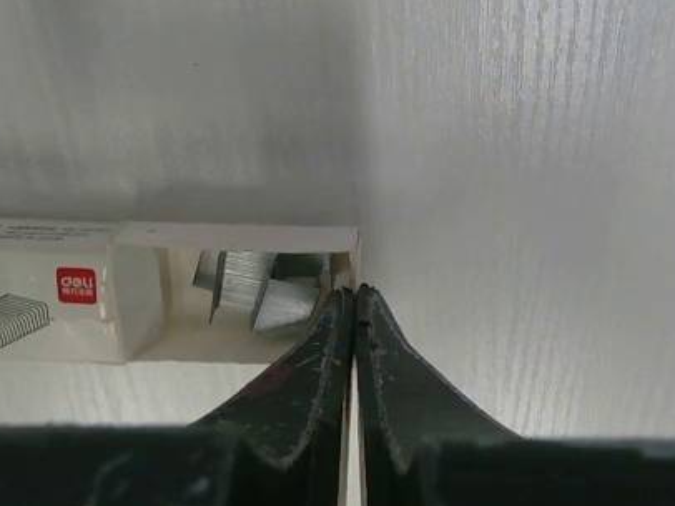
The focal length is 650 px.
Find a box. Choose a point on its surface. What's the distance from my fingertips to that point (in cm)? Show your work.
Where the fingertips would meet: at (356, 302), depth ≈ 14.9 cm
Box: at (108, 292), depth ≈ 13.7 cm
Forward = object depth − fingertip depth = 13.7 − 14.9 = -1.2 cm
Right of the fingertips ≈ -5.2 cm
Down from the fingertips ≈ -0.4 cm
Distance = √(forward² + right² + down²) = √((-1.2)² + (-5.2)² + (-0.4)²) = 5.4 cm
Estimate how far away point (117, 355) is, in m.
0.143
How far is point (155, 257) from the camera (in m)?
0.145
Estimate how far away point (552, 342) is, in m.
0.167
